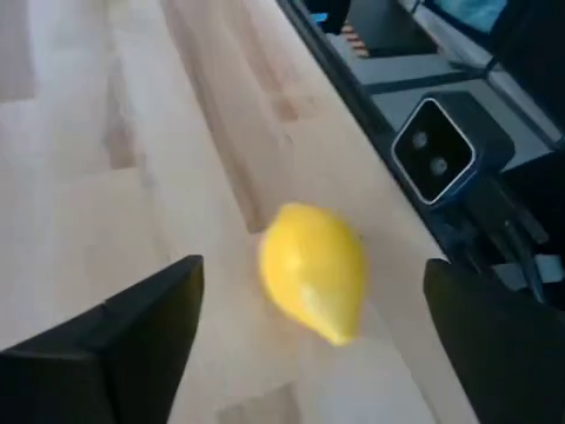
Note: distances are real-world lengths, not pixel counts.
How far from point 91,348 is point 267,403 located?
0.106 m

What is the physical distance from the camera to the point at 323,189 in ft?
0.698

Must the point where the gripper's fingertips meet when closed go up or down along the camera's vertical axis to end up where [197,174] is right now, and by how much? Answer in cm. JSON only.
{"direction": "up", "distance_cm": 4.0}

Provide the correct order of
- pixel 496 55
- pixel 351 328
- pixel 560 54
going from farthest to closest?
pixel 496 55
pixel 560 54
pixel 351 328

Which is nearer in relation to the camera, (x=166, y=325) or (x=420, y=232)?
(x=166, y=325)

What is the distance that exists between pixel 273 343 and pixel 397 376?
55 mm

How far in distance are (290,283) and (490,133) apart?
0.117 meters

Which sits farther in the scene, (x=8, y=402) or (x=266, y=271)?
(x=266, y=271)

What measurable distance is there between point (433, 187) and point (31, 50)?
25.8cm

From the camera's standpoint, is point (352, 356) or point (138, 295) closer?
point (138, 295)

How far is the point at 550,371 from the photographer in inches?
2.48

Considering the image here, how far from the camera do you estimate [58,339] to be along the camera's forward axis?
2.48 inches

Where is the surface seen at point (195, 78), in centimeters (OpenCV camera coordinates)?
(-5.6, -8.7, 24.9)

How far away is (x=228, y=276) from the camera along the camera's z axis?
0.175m

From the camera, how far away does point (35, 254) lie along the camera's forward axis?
16.6cm

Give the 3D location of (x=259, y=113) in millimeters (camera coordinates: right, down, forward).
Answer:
(-14, -61, 239)

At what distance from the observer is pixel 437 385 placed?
0.162 metres

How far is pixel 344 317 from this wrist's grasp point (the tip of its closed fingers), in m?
0.043

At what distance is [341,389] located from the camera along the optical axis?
0.155 meters

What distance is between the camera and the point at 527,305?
7.5 cm

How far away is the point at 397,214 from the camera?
21.0 centimetres

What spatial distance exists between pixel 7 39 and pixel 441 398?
31.9 centimetres

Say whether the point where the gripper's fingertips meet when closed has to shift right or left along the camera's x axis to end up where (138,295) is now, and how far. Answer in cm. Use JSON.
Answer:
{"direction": "left", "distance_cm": 4.1}

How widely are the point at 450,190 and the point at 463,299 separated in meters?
0.114

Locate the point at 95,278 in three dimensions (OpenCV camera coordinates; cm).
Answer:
(-8.1, 2.9, 16.5)

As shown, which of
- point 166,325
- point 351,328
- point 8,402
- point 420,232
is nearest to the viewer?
point 8,402

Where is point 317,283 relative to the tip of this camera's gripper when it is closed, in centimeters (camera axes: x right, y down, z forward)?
(0.3, 0.7, 3.7)
